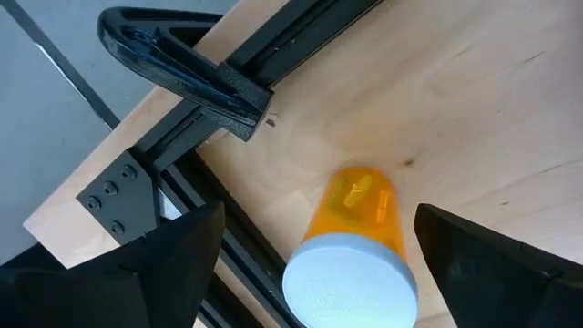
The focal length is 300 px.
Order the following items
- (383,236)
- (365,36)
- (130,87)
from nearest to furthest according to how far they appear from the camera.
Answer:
1. (383,236)
2. (365,36)
3. (130,87)

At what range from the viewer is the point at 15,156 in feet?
5.14

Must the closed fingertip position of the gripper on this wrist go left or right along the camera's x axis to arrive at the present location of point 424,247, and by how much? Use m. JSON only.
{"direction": "right", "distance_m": 0.034}

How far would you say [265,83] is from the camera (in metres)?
0.12

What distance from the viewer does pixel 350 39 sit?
126 millimetres

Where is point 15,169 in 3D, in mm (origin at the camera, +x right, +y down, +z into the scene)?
(-1540, 17, 1614)

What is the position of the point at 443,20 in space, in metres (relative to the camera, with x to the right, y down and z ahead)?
(0.058, -0.057, 0.114)

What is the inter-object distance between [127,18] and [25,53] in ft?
5.38

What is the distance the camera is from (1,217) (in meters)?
1.77

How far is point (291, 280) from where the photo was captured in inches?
4.03

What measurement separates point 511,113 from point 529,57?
22 mm

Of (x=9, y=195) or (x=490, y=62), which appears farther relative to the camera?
(x=9, y=195)

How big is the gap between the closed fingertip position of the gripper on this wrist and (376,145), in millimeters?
53

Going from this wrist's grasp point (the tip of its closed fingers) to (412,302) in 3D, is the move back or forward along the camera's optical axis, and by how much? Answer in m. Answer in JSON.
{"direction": "back", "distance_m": 0.018}

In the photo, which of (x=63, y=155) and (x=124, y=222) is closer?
(x=124, y=222)

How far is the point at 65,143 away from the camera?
1433 mm

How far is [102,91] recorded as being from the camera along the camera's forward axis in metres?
1.25

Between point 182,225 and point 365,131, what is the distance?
0.09 metres

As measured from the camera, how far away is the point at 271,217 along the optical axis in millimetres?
177

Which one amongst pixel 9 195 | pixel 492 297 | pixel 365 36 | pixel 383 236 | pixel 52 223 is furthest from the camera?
pixel 9 195

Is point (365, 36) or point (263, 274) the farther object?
point (263, 274)

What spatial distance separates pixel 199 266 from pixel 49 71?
5.396ft

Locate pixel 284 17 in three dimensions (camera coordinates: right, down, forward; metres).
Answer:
(-0.004, -0.057, 0.112)

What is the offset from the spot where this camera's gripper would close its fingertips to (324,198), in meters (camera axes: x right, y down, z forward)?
(0.004, -0.005, 0.027)

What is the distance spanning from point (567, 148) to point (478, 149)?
0.03 m

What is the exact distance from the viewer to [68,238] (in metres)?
0.24

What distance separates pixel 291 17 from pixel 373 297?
103 millimetres
